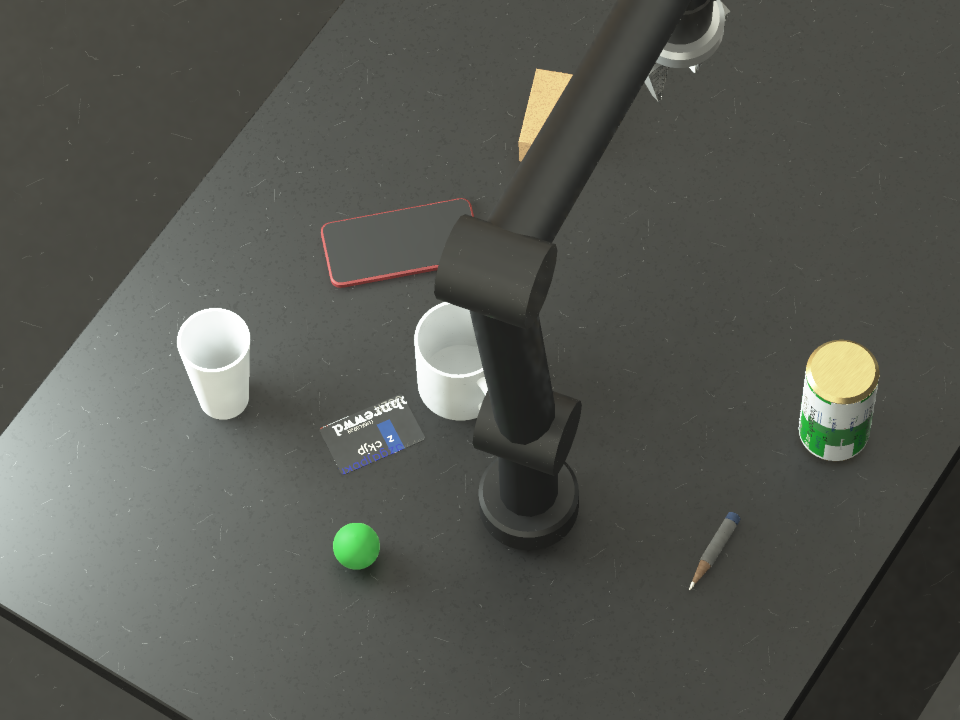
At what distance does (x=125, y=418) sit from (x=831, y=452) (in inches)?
25.99

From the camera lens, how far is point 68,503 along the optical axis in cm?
320.6

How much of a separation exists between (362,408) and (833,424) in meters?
0.444

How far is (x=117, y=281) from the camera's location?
4290mm

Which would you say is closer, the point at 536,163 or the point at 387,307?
the point at 536,163

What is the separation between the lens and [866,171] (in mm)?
3359

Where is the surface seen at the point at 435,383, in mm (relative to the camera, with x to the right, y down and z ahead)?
(-41, 22, 3187)

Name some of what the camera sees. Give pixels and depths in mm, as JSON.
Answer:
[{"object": "mug", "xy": [449, 363], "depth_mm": 3263}, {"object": "can", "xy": [838, 400], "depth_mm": 3104}]

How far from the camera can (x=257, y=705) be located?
10.185 feet

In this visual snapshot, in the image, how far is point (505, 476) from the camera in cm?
309.9

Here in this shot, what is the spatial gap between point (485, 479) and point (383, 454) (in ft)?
0.363

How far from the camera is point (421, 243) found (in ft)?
10.898

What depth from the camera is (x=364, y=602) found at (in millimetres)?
3151

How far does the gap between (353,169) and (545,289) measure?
0.690 metres

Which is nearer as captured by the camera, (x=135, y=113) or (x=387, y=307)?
(x=387, y=307)

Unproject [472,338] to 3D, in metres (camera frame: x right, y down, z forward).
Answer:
(-0.007, -0.020, 3.258)

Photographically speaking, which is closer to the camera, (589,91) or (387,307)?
(589,91)

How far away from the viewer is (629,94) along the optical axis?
2.807 metres
